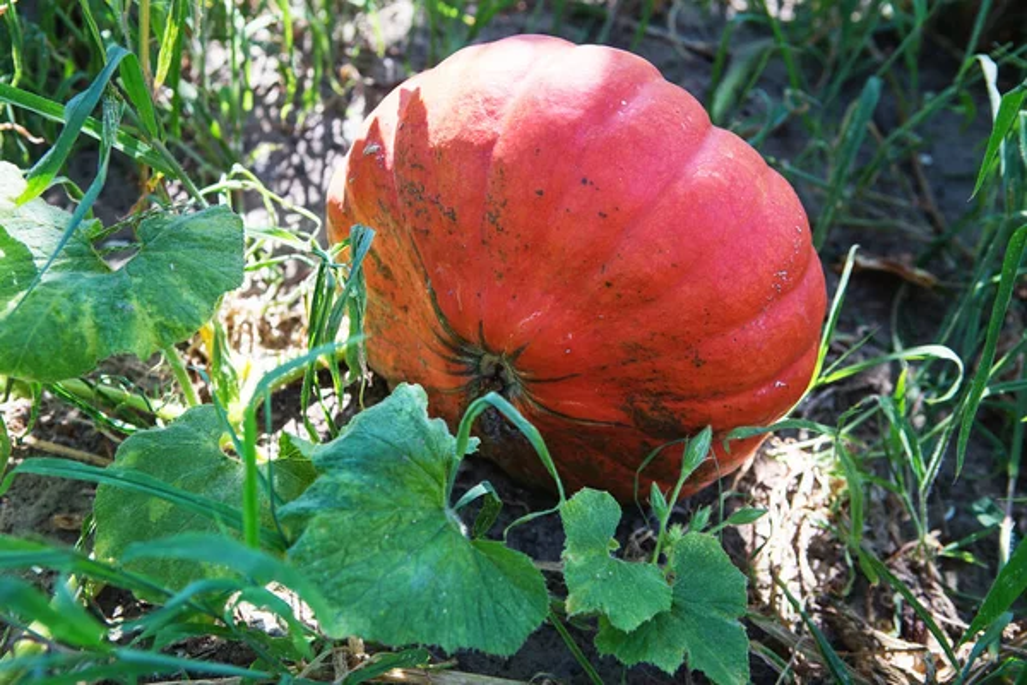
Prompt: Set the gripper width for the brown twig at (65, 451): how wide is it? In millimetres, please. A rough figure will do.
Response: 7

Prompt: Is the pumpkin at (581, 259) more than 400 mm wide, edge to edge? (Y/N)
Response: N

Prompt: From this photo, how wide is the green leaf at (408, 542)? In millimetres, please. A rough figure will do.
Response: 135

